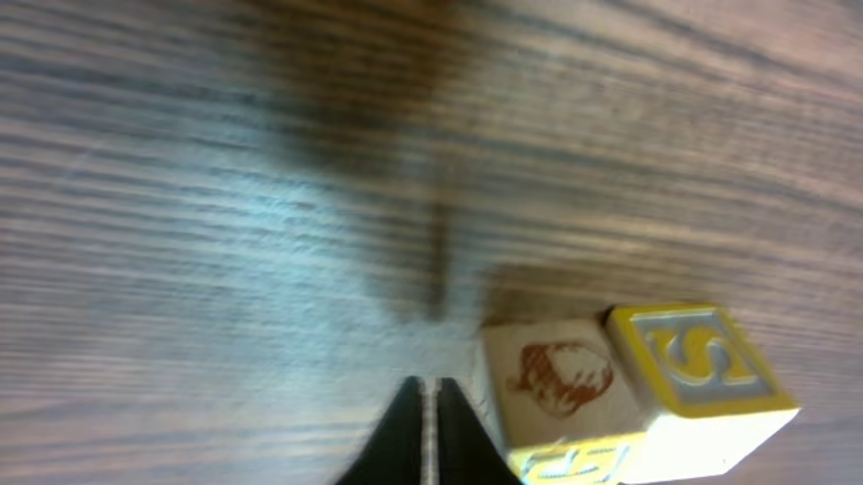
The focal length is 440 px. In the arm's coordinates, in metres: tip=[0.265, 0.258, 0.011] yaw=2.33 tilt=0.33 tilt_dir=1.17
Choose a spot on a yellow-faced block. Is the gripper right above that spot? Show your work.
Yellow-faced block: at (571, 412)
Spot straight below the gripper: (418, 338)
Gap right in the picture ≈ 0.029 m
Gap up in the picture ≈ 0.003 m
Picture right, in the arm's axes = (cos(yaw), sin(yaw)) = (cos(2.33), sin(2.33)) = (-0.688, 0.725)
Picture up, in the arm's axes = (-sin(yaw), cos(yaw)) = (-0.725, -0.688)
Move = gap right × picture right + gap up × picture up = 0.029 × (-0.688, 0.725) + 0.003 × (-0.725, -0.688) = (-0.022, 0.019) m
Target = tip + move = (0.265, 0.258) + (-0.022, 0.019) = (0.243, 0.277) m
Length of the move = √((-0.022)² + 0.019²) = 0.029 m
Lined up (within 0.02 m)? 0.029 ≥ 0.02, so no
